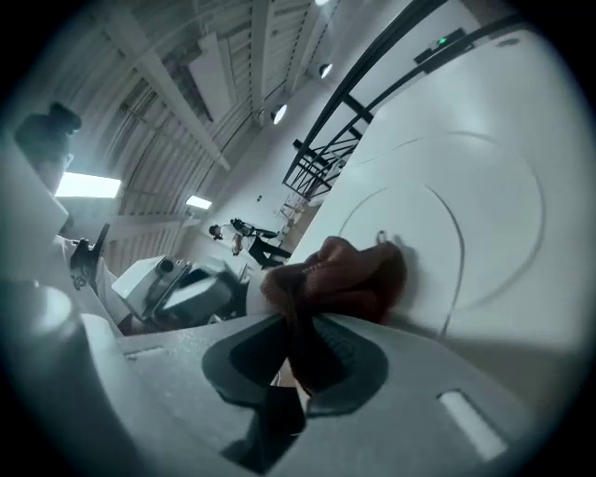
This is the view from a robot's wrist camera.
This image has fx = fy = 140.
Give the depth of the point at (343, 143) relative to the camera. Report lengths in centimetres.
369.2 cm
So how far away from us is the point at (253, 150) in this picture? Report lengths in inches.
158.0 in
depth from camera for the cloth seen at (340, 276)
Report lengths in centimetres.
10.4 cm
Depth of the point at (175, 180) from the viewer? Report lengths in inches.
89.2 in
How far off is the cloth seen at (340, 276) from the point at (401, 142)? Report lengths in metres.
0.278 m
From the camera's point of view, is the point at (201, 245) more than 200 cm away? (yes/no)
yes
